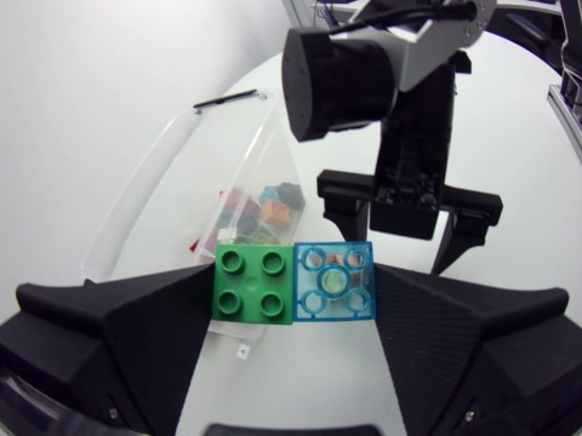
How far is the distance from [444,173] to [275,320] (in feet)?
0.457

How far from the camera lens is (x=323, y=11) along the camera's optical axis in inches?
43.91

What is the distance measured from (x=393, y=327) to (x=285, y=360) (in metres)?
0.253

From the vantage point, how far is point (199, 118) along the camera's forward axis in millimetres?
361

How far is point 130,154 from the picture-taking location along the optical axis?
54.7 cm

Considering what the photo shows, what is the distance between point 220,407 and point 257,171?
294mm

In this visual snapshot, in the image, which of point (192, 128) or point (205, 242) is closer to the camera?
point (205, 242)

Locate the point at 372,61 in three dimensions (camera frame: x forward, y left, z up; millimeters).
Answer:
(125, -44, 83)

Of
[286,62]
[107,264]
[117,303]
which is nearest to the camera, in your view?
[117,303]

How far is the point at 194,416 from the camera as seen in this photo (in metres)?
0.279

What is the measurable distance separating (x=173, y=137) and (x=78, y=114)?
0.287 metres

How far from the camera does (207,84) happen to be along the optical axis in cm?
75.4

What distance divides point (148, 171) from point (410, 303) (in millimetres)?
352

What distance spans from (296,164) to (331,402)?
0.374m

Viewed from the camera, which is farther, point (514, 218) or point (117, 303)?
point (514, 218)

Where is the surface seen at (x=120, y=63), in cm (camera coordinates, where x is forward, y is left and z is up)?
(47.6, 40.1, 35.2)

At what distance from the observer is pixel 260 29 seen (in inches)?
37.63

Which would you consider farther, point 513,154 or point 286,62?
point 513,154

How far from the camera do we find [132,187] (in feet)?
1.014

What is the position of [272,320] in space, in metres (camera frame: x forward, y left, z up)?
(0.097, 0.007, -0.038)

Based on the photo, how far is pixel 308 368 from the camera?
11.02 inches

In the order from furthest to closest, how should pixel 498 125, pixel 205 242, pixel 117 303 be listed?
1. pixel 498 125
2. pixel 205 242
3. pixel 117 303

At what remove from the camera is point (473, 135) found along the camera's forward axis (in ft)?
1.206
